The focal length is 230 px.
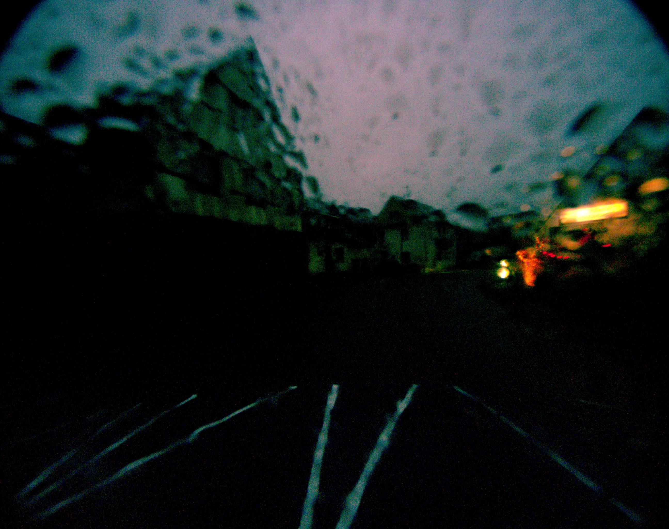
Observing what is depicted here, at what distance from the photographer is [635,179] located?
10.2 metres

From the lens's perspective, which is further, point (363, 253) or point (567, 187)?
point (363, 253)

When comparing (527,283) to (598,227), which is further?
(527,283)

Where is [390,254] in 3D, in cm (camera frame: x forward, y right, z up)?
(3414, 797, 187)

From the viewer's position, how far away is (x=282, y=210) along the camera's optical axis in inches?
415

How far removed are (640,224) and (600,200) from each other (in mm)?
1681

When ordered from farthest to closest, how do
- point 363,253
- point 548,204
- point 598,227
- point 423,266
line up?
1. point 423,266
2. point 363,253
3. point 548,204
4. point 598,227

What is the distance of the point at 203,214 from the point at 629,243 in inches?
662

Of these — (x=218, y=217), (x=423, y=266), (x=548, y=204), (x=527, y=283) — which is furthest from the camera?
(x=423, y=266)

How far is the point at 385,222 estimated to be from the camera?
113ft

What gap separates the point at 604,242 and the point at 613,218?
1.08m

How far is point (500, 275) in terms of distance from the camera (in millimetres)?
22430

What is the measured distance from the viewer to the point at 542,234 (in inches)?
502

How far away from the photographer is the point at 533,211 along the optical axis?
44348mm

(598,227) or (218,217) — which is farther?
(598,227)

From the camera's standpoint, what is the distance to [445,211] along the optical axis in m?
34.6

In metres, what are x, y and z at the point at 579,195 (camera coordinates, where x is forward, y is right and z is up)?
(11.45, 11.85, 3.50)

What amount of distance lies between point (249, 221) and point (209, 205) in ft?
4.91

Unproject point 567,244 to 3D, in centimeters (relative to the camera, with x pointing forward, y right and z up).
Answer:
(1193, 1177, 115)

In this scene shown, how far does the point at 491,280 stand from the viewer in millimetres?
17797

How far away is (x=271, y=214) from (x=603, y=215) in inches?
585

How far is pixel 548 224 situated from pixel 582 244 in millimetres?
1714

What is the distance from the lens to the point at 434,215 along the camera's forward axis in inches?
1335
